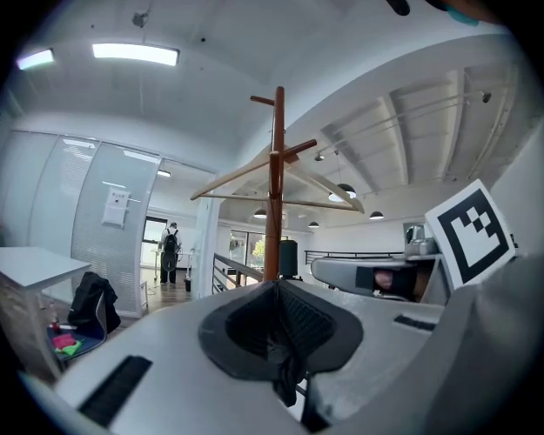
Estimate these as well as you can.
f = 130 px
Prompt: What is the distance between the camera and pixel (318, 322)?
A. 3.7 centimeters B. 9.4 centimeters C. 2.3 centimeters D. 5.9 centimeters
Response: D

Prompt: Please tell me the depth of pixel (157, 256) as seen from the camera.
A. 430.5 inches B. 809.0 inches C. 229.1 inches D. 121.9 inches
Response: D

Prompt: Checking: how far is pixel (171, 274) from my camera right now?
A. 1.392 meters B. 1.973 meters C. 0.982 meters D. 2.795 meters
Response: D

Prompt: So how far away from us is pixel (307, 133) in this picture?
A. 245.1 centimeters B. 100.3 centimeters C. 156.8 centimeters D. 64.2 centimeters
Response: B

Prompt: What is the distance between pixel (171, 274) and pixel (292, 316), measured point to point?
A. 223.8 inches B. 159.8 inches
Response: B

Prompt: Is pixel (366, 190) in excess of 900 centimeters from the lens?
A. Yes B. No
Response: B

